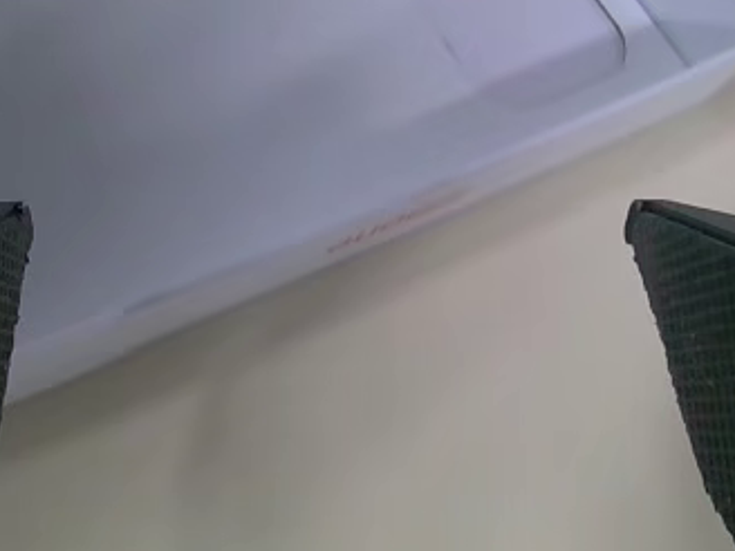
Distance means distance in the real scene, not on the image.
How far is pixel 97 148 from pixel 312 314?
56 mm

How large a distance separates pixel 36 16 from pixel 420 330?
10.7cm

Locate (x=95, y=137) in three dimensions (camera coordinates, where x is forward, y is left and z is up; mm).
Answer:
(177, 56, 28)

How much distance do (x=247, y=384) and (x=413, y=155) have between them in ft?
0.214

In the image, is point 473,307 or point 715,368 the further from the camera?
point 473,307

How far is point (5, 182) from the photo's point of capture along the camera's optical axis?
16.6 centimetres

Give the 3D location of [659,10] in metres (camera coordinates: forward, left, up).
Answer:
(0.229, -0.074, 0.068)

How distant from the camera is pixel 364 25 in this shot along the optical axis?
0.689ft

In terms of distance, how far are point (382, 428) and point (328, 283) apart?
0.098 feet

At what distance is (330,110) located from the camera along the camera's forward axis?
197 millimetres

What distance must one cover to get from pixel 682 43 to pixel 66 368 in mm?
168

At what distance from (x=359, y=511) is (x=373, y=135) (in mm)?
80

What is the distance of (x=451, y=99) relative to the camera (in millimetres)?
208

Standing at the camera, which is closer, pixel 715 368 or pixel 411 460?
pixel 715 368

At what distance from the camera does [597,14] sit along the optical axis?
9.09 inches

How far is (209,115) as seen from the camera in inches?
7.38

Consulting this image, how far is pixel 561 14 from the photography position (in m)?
0.228

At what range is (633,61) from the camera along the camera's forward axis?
0.742 ft

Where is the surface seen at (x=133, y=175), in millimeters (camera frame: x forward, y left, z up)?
(176, 48, 20)

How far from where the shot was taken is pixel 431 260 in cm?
18.9
